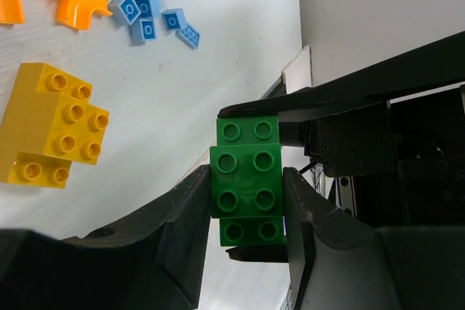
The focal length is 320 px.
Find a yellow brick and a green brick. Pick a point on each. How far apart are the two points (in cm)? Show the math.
Yellow brick: pixel (64, 126), depth ~ 15.9 cm
Green brick: pixel (245, 170), depth ~ 14.4 cm
Offset across the image ~ 9.3 cm
Depth offset = 15.9 - 14.4 = 1.5 cm
Straight-line distance = sqrt(offset across the image**2 + depth offset**2) = sqrt(9.3**2 + 1.5**2) = 9.4 cm
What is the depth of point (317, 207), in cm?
9.5
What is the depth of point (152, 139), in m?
0.28
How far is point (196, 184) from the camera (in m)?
0.12
